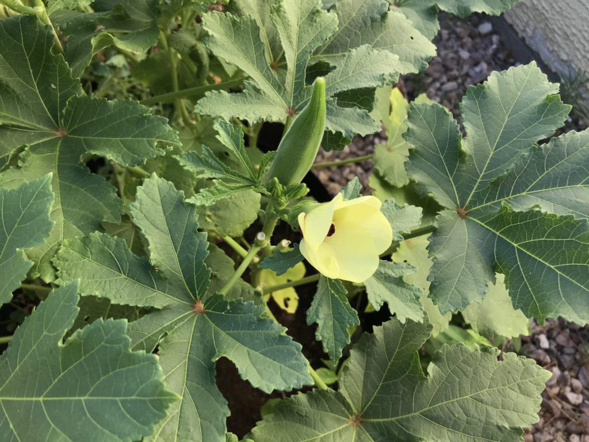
Prompt: From end to end, how long is the ridged okra pod at pixel (301, 140)? I need it in millimeters. Digits only.
Response: 90

Prompt: In terms of distance to the camera, which is greater: the green stem at pixel (190, 92) or the ridged okra pod at pixel (301, 140)?
Response: green stem

Prompt: what is distance of the flower petal at pixel (353, 251) to the camera
I need it in millimeters. Digits only.
Response: 520

Prompt: For my lab report, what is the width of the ridged okra pod at pixel (301, 140)? I need it in millimeters. Digits only.
Response: 29

Prompt: teleop here, will the flower petal at pixel (353, 251) fit between the pads at 110 mm open? Write 1 for yes and 0 for no.
Response: 1

Prompt: What depth does the camera see the yellow okra flower at? I need it in millimeters. Digits only.
Response: 521

Prompt: Wider than 30 mm? I mean the yellow okra flower. Write 1 for yes and 0 for no.
Response: 1

